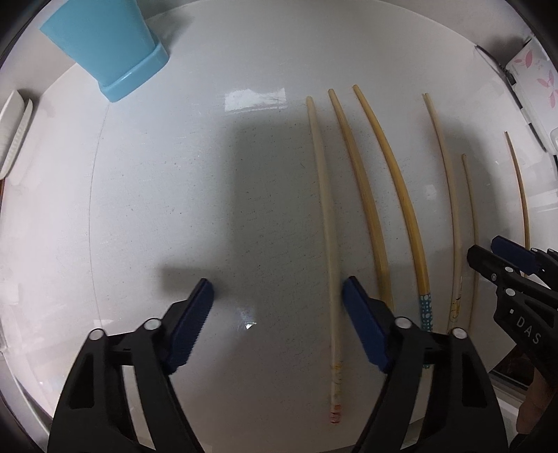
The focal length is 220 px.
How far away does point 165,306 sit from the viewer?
11.8cm

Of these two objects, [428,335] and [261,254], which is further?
[261,254]

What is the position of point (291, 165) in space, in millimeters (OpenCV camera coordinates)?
(9, -39, 126)

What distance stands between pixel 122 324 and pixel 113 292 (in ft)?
0.082

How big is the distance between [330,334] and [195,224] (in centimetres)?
10.5

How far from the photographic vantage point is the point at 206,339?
0.116 metres

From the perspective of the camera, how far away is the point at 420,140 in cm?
12.8

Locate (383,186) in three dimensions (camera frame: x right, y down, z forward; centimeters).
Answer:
(6.9, -2.8, 12.5)

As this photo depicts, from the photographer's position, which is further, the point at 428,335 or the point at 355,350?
the point at 355,350

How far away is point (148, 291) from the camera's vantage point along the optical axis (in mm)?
119

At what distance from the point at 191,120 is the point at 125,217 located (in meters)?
0.084

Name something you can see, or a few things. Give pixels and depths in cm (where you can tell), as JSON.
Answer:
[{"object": "white table", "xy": [157, 209], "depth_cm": 12.5}, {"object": "pale chopstick", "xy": [330, 244], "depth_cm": 12.1}, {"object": "blue utensil holder", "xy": [115, 49]}]

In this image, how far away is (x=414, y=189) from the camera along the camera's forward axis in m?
0.124

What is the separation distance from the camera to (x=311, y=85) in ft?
0.436

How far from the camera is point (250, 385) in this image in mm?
113

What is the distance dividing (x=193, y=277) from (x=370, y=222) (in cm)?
11.2

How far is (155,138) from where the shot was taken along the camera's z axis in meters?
0.130
